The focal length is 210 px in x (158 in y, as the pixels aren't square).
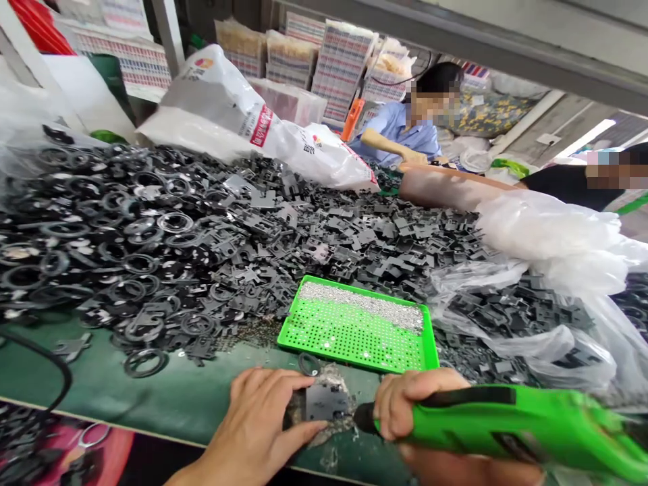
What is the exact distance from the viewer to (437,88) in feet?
2.86

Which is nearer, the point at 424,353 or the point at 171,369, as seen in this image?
the point at 171,369

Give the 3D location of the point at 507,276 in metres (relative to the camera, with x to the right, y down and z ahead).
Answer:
(0.343, 0.083, 0.404)

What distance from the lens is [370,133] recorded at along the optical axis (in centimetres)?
88.1

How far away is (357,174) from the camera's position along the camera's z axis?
26.12 inches

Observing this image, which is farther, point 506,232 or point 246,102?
point 246,102

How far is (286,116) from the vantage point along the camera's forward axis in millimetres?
1748

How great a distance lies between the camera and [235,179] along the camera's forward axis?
1.388 ft

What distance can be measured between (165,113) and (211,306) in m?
0.52

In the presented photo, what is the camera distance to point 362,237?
421mm

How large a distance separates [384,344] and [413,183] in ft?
1.76

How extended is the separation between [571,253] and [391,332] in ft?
1.24

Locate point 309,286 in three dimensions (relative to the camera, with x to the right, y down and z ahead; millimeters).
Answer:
(-27, 107, 403)

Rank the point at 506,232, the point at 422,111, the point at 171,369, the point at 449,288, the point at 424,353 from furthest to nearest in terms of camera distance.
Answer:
the point at 422,111 > the point at 506,232 > the point at 449,288 > the point at 424,353 > the point at 171,369

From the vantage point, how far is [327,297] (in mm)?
397

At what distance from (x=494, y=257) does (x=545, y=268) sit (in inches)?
4.51

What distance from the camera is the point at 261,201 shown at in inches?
14.30

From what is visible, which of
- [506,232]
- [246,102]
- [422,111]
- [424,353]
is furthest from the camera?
[422,111]

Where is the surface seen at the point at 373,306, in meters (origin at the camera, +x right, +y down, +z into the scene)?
(0.092, 0.156, 0.405)

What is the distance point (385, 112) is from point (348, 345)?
1.16 metres

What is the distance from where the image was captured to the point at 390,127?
39.43 inches

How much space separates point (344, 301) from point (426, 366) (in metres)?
0.18

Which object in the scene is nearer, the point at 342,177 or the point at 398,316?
the point at 398,316
